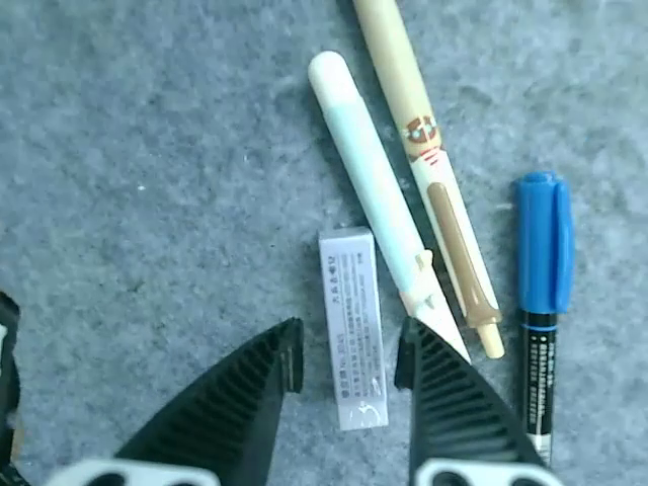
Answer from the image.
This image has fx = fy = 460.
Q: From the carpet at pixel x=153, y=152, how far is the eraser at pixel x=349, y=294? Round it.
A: 7 cm
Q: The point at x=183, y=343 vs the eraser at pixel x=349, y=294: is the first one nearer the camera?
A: Nope
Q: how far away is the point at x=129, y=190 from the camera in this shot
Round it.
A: 14 cm
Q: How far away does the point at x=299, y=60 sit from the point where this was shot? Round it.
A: 13 cm
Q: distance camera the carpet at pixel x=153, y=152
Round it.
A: 14 cm
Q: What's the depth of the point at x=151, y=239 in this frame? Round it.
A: 15 cm
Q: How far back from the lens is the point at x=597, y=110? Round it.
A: 13 cm
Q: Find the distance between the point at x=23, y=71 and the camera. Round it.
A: 14 cm
